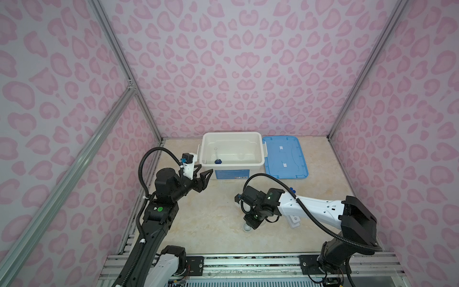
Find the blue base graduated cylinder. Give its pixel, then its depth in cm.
(217, 161), 108.9 cm
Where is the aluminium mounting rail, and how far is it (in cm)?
(230, 268), 74.9 cm
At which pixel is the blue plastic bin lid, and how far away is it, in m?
(285, 159), 1.106 m
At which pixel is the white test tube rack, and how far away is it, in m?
(294, 220), 0.826 m
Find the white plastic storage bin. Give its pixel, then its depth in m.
(233, 155), 1.125 m
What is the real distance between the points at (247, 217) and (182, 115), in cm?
75.0
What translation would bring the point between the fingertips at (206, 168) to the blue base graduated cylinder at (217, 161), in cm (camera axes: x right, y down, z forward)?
1.0, -0.9, 35.7
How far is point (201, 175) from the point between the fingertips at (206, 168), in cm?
8.9
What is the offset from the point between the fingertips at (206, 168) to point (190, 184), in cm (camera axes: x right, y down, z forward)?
-4.2, 4.9, -9.6
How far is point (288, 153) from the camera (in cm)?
113.7
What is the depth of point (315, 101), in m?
1.059
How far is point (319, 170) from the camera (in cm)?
105.9
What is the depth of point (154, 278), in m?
0.522
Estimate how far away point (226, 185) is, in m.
0.999
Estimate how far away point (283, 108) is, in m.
1.093
